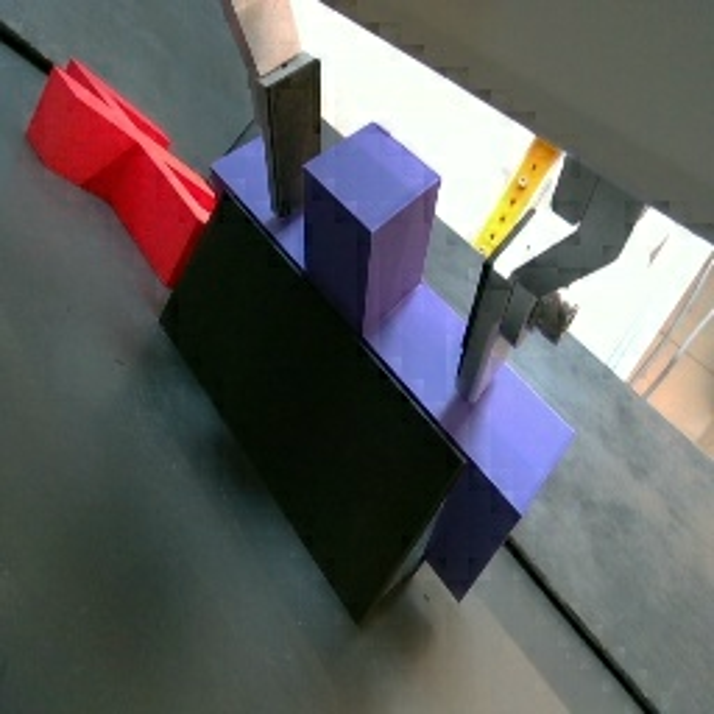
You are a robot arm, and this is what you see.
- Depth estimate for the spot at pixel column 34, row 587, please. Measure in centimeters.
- about 7.2 cm
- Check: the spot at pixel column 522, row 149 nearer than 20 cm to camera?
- no
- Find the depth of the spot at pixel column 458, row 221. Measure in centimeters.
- about 60.0 cm
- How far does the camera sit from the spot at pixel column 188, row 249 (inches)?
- about 8.3 in
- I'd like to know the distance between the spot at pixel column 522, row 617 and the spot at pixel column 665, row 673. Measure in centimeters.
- about 13.6 cm
